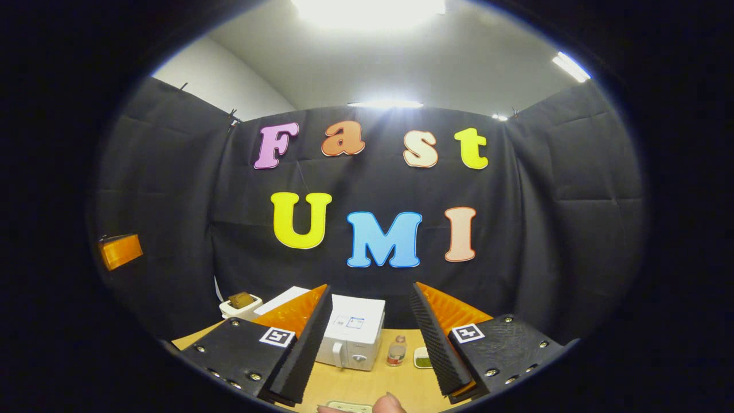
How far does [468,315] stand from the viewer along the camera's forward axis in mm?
82

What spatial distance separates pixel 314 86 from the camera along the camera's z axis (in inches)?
78.01

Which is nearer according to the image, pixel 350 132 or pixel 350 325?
pixel 350 325

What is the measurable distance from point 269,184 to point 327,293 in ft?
2.904

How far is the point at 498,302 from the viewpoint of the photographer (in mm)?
636

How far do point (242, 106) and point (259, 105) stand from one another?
1.093ft

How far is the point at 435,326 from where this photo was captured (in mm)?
78

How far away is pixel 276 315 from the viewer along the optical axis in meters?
0.088

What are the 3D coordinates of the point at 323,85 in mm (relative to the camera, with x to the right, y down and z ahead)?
(-652, -2022, 1984)

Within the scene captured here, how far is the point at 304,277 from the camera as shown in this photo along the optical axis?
0.762m

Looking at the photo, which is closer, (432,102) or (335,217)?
(335,217)

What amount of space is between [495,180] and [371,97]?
7.972ft

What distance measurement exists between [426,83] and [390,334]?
9.519 feet

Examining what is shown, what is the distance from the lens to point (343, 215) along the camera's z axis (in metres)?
0.802

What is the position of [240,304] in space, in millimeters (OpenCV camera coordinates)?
(-562, 465, 555)

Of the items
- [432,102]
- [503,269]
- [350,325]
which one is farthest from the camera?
[432,102]

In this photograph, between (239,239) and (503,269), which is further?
(239,239)

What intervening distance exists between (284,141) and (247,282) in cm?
90.4

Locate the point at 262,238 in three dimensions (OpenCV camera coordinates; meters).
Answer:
(-0.527, 0.159, 0.796)

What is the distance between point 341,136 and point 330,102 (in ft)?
7.505

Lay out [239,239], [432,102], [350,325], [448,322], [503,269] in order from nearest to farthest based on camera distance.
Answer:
[448,322] → [350,325] → [503,269] → [239,239] → [432,102]

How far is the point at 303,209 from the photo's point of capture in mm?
812

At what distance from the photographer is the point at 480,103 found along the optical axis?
6.366ft
